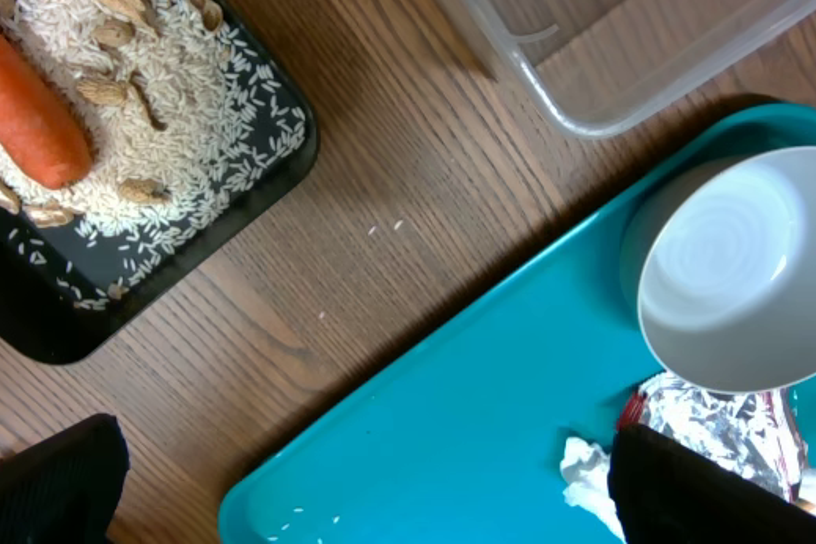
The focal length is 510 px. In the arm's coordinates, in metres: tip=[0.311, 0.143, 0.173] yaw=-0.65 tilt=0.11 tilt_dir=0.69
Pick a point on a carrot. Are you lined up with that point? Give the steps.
Carrot: pixel (27, 117)
Going straight down, the gripper lands at: (359, 209)
Gap right in the picture ~ -0.141 m
Gap up in the picture ~ 0.047 m
Picture right, in the arm's axes = (cos(yaw), sin(yaw)) = (cos(-0.65), sin(-0.65)) = (0.796, -0.605)
Picture up, in the arm's axes = (-sin(yaw), cos(yaw)) = (0.605, 0.796)
Move = gap right * picture right + gap up * picture up = -0.141 * (0.796, -0.605) + 0.047 * (0.605, 0.796) = (-0.084, 0.123) m
Goal = tip + move = (0.311, 0.143) + (-0.084, 0.123) = (0.227, 0.266) m
Distance to move = sqrt((-0.084)**2 + 0.123**2) = 0.149 m
Lined up (within 0.02 m)? 0.149 >= 0.02, so no
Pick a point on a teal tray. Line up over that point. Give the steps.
Teal tray: pixel (425, 464)
Going straight down, the gripper lands at: (359, 209)
Gap right in the picture ~ 0.042 m
Gap up in the picture ~ -0.163 m
Picture right, in the arm's axes = (cos(yaw), sin(yaw)) = (cos(-0.65), sin(-0.65)) = (0.796, -0.605)
Picture up, in the arm's axes = (-sin(yaw), cos(yaw)) = (0.605, 0.796)
Move = gap right * picture right + gap up * picture up = 0.042 * (0.796, -0.605) + (-0.163) * (0.605, 0.796) = (-0.065, -0.155) m
Goal = tip + move = (0.311, 0.143) + (-0.065, -0.155) = (0.246, -0.012) m
Distance to move = sqrt((-0.065)**2 + (-0.155)**2) = 0.168 m
Already lined up (within 0.02 m)? 0.168 >= 0.02, so no
